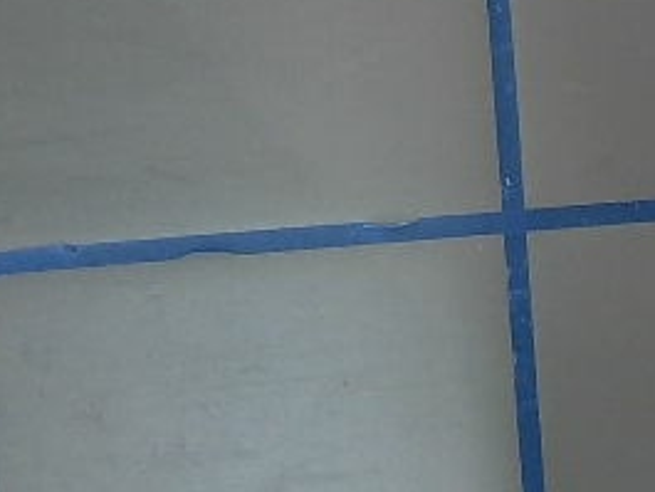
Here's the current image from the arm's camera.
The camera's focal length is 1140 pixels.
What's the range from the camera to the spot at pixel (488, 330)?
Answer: 49.7 centimeters
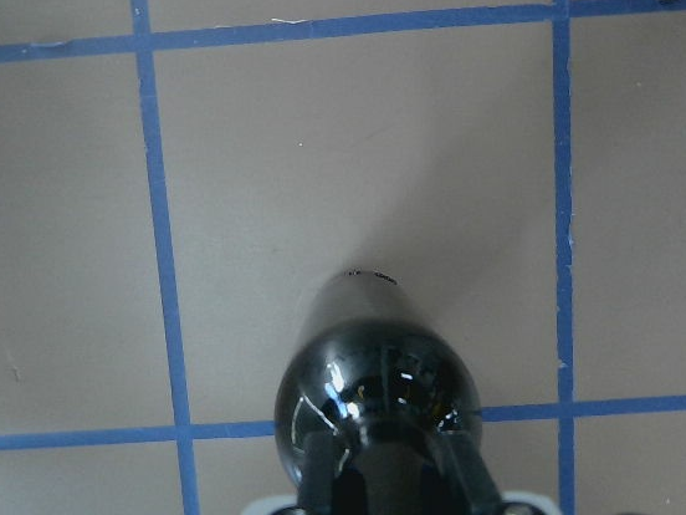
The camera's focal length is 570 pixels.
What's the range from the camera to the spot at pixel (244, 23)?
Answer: 33.2 centimeters
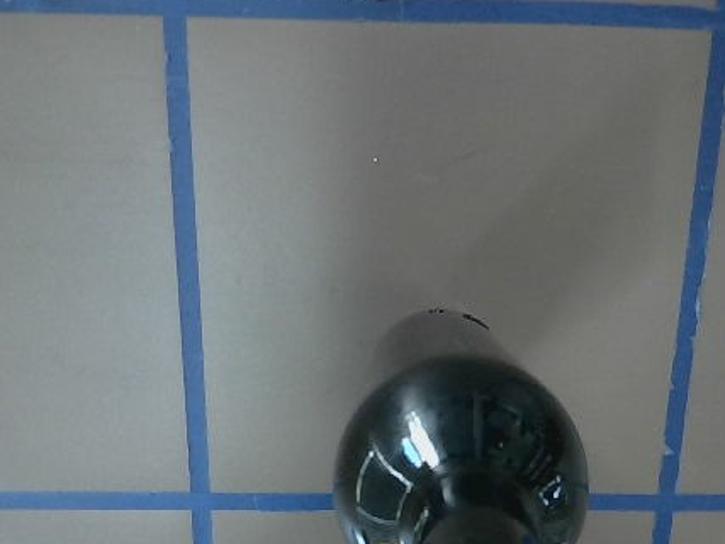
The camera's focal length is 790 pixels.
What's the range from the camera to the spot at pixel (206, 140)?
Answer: 36.6 centimeters
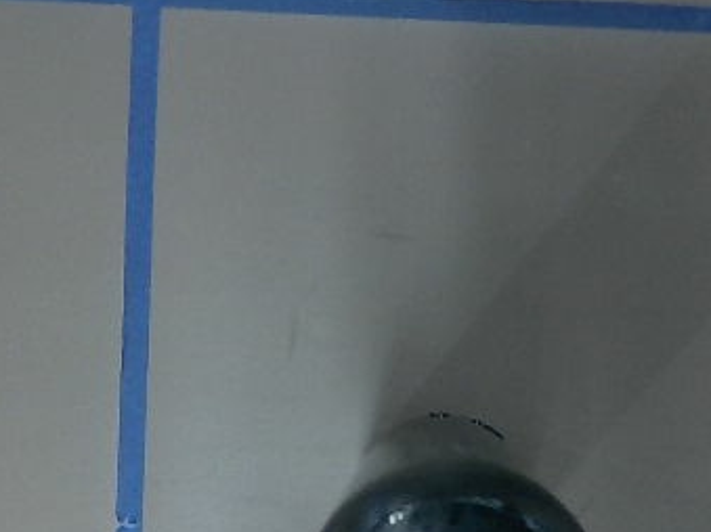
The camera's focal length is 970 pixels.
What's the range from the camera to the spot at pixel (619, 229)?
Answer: 36.3 centimeters
